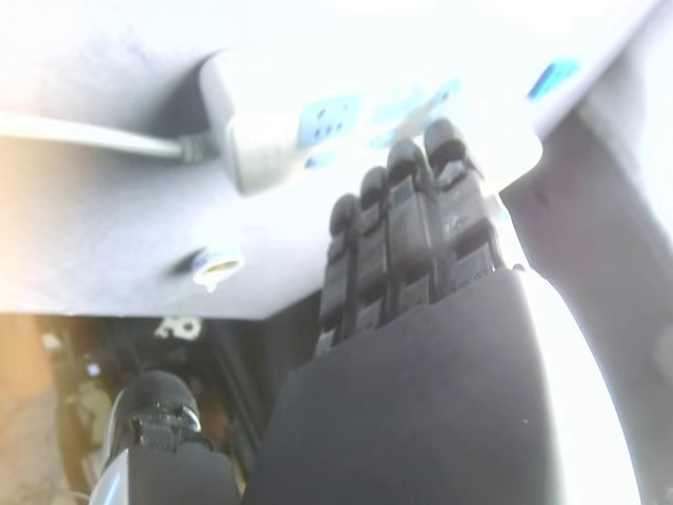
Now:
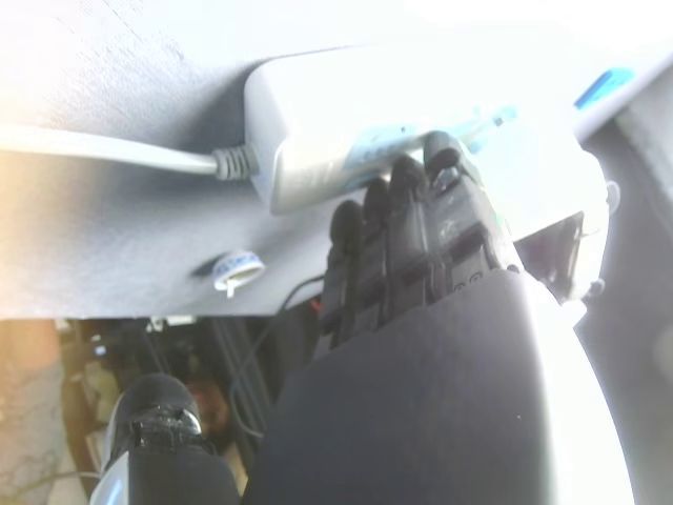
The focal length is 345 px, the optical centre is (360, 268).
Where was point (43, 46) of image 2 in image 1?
[25, 47]
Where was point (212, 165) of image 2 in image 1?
[177, 149]
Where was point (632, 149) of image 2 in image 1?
[594, 140]
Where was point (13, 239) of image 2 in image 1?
[1, 227]
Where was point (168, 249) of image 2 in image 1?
[147, 242]
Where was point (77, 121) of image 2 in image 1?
[55, 113]
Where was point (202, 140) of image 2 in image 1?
[168, 127]
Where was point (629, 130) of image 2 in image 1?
[591, 123]
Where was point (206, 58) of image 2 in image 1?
[165, 55]
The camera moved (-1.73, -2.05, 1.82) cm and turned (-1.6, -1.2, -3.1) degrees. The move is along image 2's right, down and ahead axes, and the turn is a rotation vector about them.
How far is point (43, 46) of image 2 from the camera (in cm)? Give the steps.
Match in image 1: (25, 47)
Lens distortion: too large to triangulate
Depth by eye ≈ 8.4 cm
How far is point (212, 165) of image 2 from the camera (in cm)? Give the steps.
Match in image 1: (177, 149)
Lens distortion: small
With the camera's turn undone = (177, 149) rotated by (1.6, 1.2, 3.1) degrees = (191, 130)
Parallax in y = 130 − 165 = -35 px
Pixels from centre = 130 − 268 = -138 px
Depth = (focal length × move down − pixels from centre × move ahead) / parallax = (345 × (-2.05) − (-138) × 1.82) / (-35) = (-707.25 − (-251.16)) / (-35) = -456.09 / (-35) = 13.0 cm
